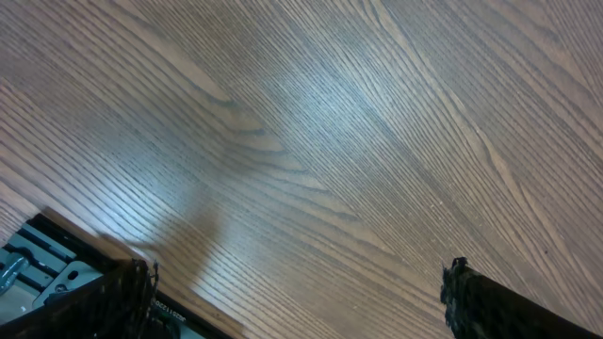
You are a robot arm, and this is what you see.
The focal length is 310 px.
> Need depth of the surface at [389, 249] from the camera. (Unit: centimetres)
~35.8 centimetres
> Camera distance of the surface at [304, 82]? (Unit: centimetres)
~29.2 centimetres
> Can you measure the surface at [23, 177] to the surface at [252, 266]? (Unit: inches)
~9.1 inches
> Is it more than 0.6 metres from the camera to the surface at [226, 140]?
Nope
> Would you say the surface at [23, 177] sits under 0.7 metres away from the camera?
Yep
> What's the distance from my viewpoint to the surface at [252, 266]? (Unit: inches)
~13.3 inches
